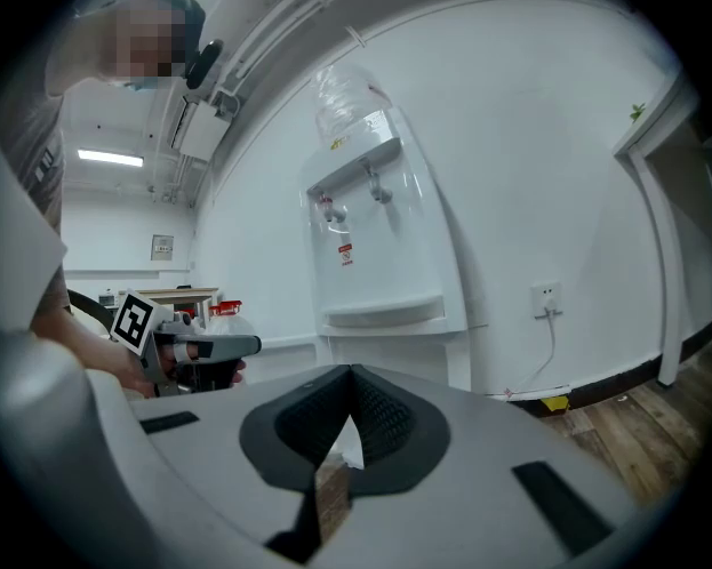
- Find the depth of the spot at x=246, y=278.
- Roughly 118.2 cm from the viewpoint.
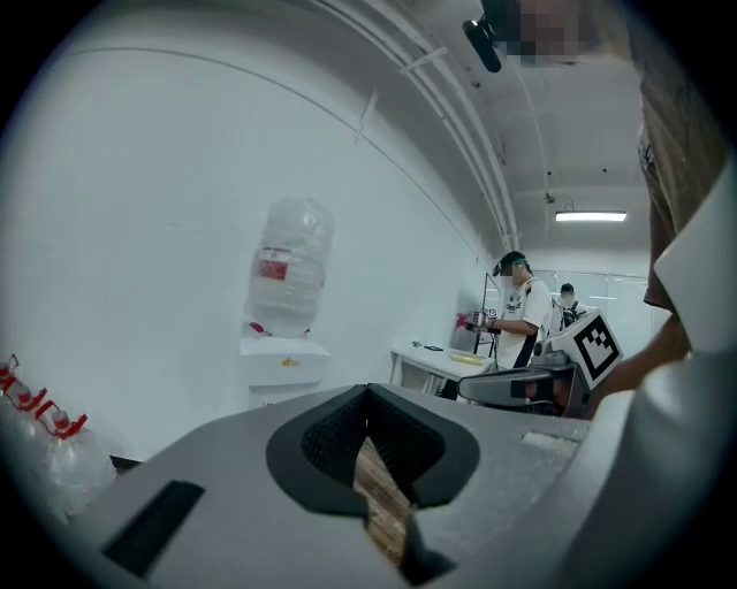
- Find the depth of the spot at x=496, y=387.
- Roughly 14.9 cm from the viewpoint.
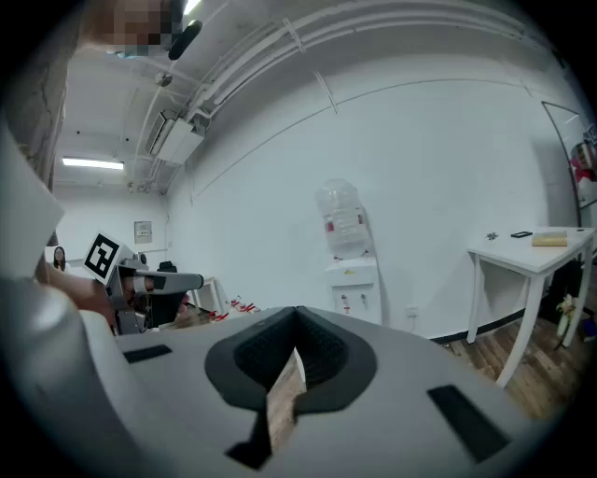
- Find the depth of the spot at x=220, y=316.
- Roughly 109.0 cm from the viewpoint.
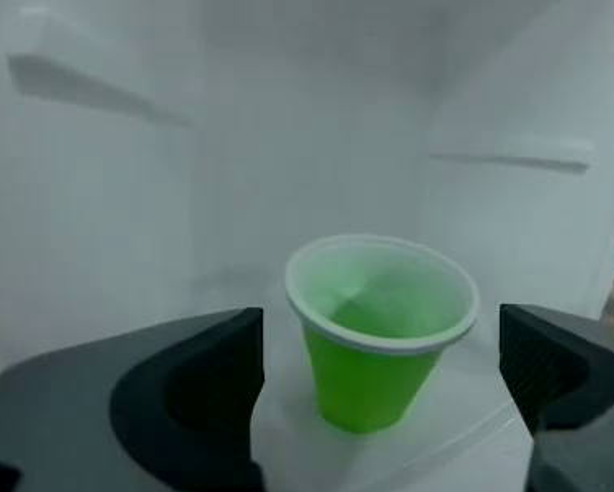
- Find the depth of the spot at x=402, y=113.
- Roughly 17.5 cm from the viewpoint.
